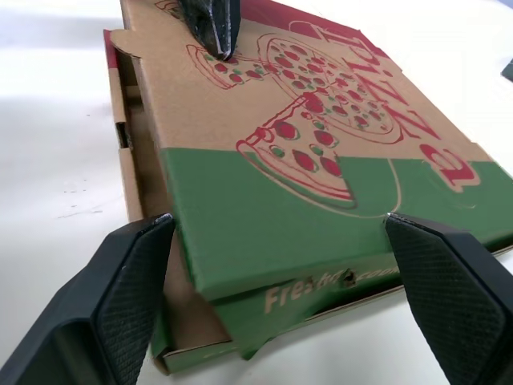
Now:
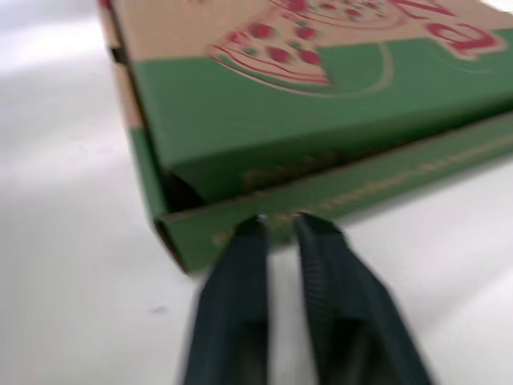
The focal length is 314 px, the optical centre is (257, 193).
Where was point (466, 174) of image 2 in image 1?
hidden
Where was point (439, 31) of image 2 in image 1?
[431, 154]
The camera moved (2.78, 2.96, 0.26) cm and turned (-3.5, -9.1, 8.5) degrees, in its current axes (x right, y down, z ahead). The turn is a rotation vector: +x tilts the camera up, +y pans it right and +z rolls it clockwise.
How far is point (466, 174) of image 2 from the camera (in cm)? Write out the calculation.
In image 1: hidden, so can't triangulate
Depth ≈ 14.9 cm
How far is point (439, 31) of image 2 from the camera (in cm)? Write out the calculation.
In image 1: (431, 154)
Lens distortion: small
With the camera's turn undone = (431, 154) rotated by (3.5, 9.1, -8.5) degrees = (495, 96)
Shift in y = 96 − 31 = 65 px
Pixels from centre = 96 − 193 = -97 px
Depth = (focal length × move down − pixels from centre × move ahead) / shift = (314 × 2.96 − (-97) × 0.26) / 65 = (929.44 − (-25.22)) / 65 = 954.66 / 65 = 14.7 cm
